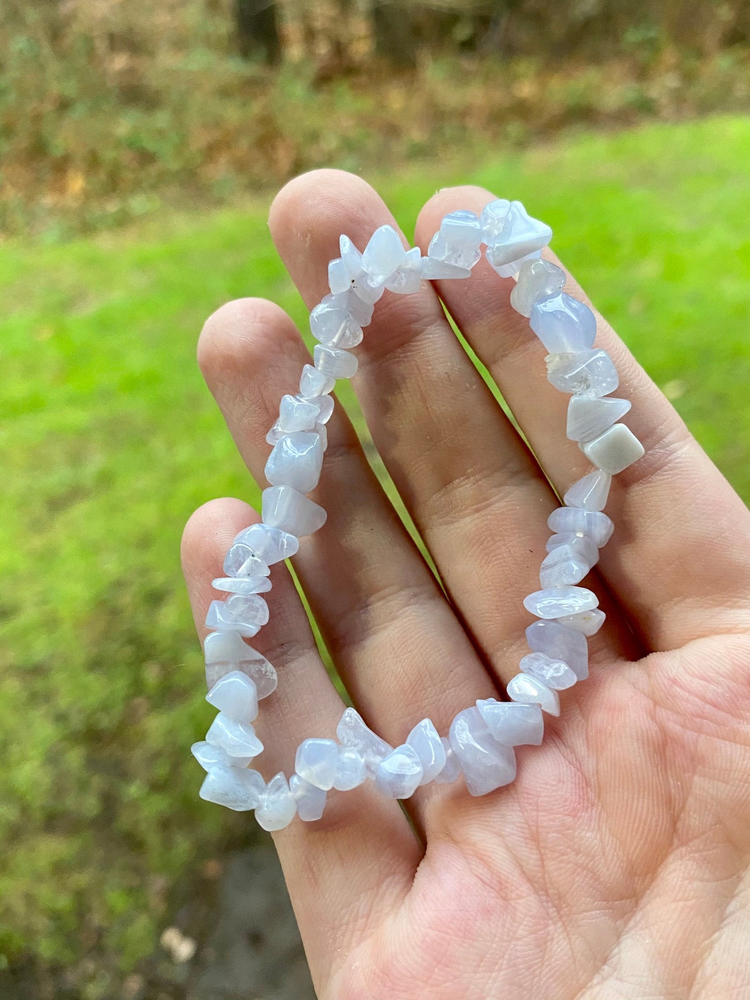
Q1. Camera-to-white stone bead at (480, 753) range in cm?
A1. Approximately 13.2 cm

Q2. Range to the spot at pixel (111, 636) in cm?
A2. Approximately 17.2 cm

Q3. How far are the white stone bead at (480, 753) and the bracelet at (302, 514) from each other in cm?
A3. Approximately 3.6 cm

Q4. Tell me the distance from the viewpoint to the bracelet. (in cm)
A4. Approximately 14.2 cm

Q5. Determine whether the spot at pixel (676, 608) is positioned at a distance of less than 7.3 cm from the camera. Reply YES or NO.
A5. NO

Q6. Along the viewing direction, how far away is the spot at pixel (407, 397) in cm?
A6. Approximately 14.7 cm

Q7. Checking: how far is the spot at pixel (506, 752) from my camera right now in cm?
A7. Approximately 13.2 cm

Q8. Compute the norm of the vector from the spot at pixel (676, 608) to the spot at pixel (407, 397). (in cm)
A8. Approximately 4.2 cm

